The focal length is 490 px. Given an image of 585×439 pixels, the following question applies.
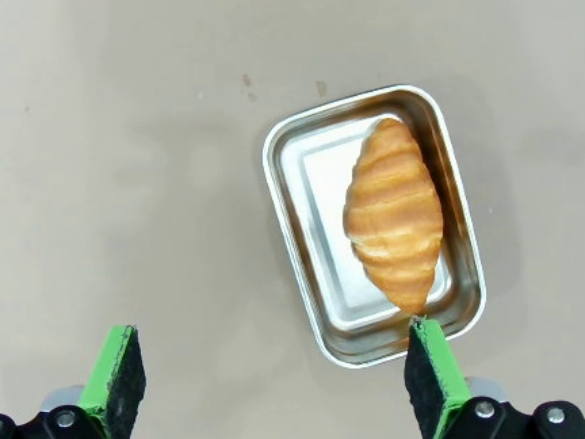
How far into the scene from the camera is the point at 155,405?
40.1cm

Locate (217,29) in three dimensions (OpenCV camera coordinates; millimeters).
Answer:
(-57, -148, 360)

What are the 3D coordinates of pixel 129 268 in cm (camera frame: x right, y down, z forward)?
(-13.3, 4.1, 38.4)

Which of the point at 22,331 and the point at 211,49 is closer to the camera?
the point at 211,49

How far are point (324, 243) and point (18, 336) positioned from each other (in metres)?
0.288

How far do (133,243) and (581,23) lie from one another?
1.423 feet

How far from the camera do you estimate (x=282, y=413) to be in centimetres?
40.3

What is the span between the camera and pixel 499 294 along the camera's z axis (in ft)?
1.286

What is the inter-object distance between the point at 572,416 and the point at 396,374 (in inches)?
12.69

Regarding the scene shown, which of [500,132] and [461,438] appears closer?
[461,438]

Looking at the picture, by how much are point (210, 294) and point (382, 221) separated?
15.0 centimetres

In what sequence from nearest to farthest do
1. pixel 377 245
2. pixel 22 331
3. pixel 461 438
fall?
pixel 461 438, pixel 377 245, pixel 22 331

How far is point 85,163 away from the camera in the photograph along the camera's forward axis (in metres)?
0.372

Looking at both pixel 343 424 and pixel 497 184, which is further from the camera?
pixel 343 424

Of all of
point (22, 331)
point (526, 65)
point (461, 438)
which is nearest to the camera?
point (461, 438)

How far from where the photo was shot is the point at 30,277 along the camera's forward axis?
38.4cm

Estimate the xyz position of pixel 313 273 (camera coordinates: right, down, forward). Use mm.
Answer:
(16, 41, 376)

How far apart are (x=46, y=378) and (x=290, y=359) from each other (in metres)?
0.225

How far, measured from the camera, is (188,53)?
1.190 feet

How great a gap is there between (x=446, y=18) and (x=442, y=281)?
0.211m

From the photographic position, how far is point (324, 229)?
37.7cm

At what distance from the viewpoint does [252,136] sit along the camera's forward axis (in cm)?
37.2

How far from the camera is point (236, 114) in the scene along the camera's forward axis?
37.0 centimetres
